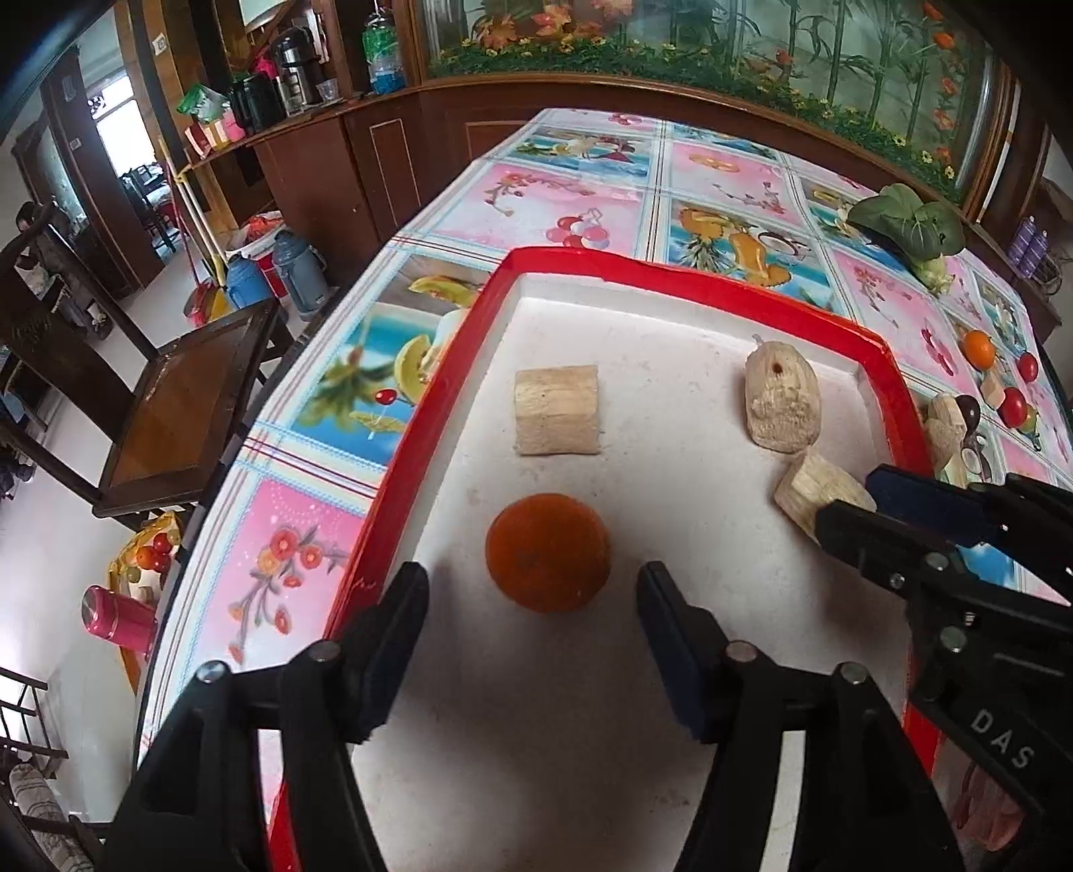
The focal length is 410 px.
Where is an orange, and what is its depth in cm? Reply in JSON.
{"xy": [547, 553], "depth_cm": 10.5}
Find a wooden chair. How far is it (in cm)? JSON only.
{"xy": [188, 402], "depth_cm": 53.0}
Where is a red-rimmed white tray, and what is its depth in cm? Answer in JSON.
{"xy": [667, 276], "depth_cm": 16.4}
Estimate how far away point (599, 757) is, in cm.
9.9
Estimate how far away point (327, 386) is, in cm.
16.2
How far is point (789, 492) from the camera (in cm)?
11.6
